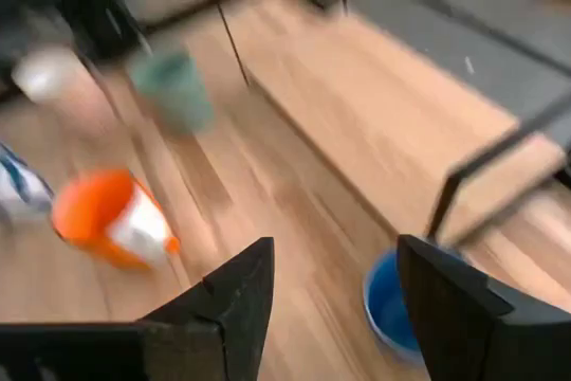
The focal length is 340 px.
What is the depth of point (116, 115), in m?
0.566
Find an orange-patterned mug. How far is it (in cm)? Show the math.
Pixel: (113, 204)
Endpoints: (78, 178), (144, 266)
Apparent size = sqrt((144 - 78)^2 + (266 - 178)^2) = 110 px
Actual size: about 11.5 cm
Distance from the camera = focal length * actual size / apparent size = 340 * 11.5 / 110 = 35.5 cm
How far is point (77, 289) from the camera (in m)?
0.398
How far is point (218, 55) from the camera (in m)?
0.622
